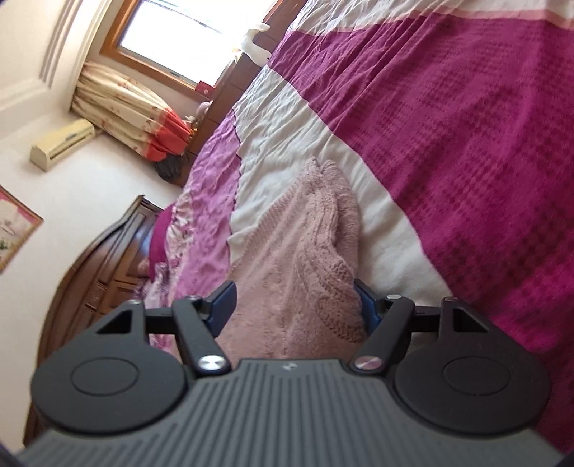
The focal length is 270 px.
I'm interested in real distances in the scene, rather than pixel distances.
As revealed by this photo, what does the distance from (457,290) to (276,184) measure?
32.9 centimetres

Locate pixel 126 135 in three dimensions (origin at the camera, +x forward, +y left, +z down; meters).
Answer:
(2.343, 1.754, -0.921)

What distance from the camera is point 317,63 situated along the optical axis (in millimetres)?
539

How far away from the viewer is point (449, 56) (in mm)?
158

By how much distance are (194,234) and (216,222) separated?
1.237 feet

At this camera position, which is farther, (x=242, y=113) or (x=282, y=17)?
(x=282, y=17)

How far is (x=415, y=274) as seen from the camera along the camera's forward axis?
0.126 m

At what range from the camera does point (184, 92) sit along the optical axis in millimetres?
2422

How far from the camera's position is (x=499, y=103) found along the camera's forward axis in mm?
106

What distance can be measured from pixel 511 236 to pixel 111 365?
0.464 feet

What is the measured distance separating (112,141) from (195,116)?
39.75 inches

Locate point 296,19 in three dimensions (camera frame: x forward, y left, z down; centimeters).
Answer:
(89.1, -2.5, -85.8)

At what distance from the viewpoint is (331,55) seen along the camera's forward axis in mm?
476

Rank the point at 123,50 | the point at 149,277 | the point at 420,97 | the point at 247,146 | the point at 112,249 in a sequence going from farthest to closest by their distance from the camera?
the point at 123,50
the point at 112,249
the point at 149,277
the point at 247,146
the point at 420,97

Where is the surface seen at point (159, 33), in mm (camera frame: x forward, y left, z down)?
(2061, 1399, -2011)

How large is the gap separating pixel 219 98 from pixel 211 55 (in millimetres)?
681

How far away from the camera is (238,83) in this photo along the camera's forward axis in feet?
6.708

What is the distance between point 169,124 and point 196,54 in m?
0.821

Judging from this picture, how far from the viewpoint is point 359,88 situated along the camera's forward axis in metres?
0.281

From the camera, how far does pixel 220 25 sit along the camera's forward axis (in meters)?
2.091

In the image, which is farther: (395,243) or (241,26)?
(241,26)

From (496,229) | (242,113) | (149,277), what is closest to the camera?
(496,229)

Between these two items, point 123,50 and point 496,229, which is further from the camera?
point 123,50
